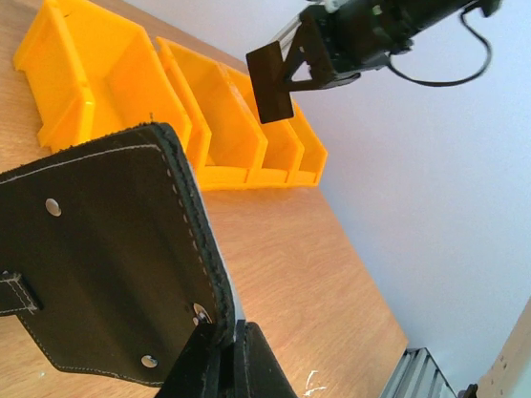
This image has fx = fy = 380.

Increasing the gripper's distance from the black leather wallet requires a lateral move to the right.
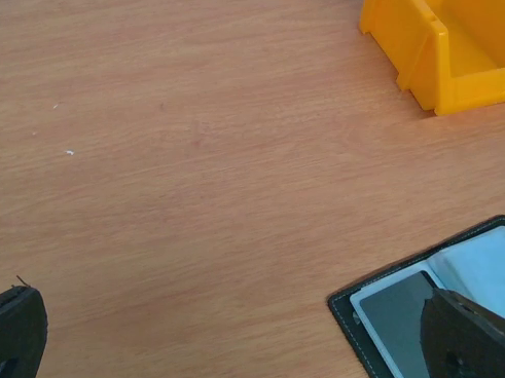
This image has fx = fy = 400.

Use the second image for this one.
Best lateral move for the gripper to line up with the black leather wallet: right.
